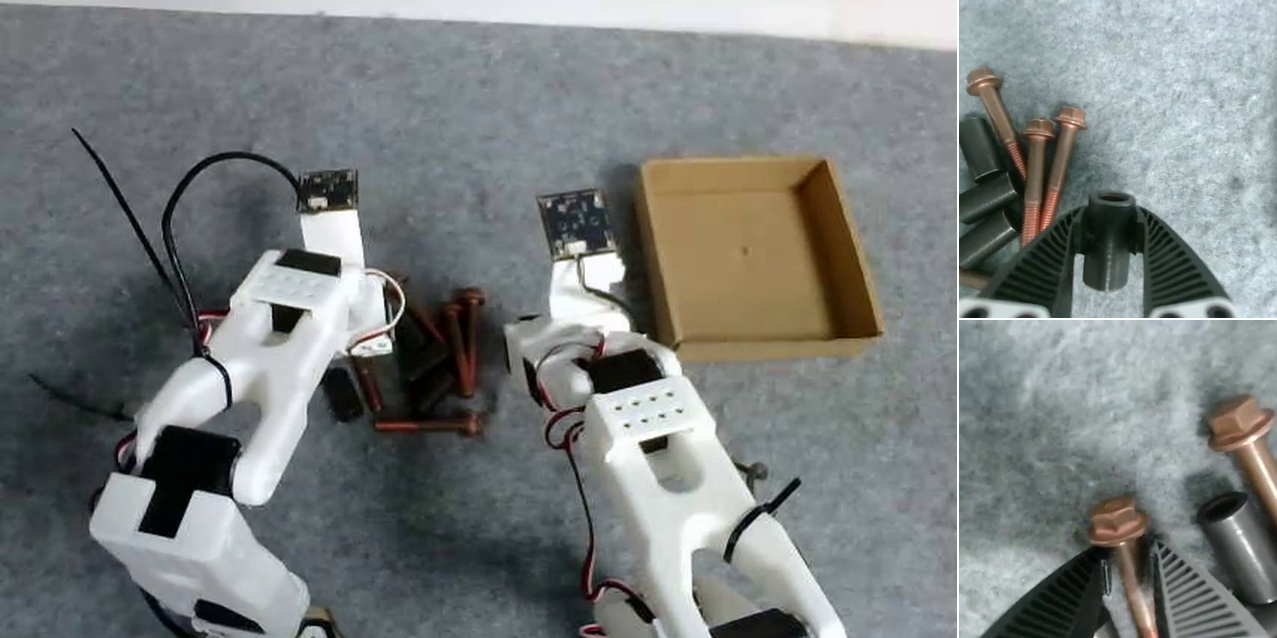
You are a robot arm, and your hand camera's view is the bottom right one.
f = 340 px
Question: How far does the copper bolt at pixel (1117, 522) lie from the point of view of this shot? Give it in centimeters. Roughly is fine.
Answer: 11 cm

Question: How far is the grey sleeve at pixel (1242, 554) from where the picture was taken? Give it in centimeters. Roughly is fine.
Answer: 11 cm

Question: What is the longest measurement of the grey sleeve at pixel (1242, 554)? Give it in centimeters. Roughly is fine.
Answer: 4 cm

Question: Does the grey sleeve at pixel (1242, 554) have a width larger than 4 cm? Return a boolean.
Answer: false

